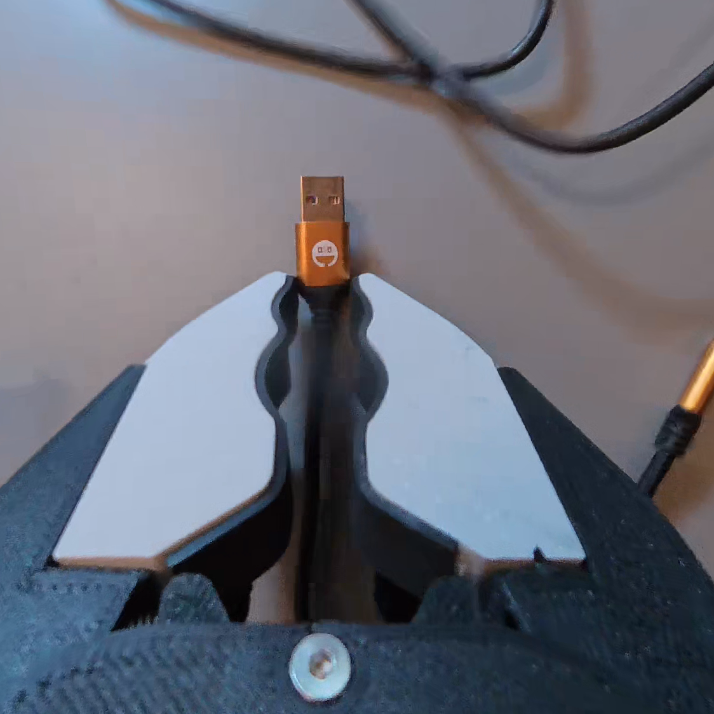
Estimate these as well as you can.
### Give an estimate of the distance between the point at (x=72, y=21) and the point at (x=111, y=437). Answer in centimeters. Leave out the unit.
14.4

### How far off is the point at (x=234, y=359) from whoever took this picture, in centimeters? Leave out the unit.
9.5

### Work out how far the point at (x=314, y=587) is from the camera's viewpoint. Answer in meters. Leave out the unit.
0.153

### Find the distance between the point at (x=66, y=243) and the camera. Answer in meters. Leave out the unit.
0.149

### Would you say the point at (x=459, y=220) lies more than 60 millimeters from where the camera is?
Yes

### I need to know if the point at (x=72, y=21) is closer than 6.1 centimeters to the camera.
No

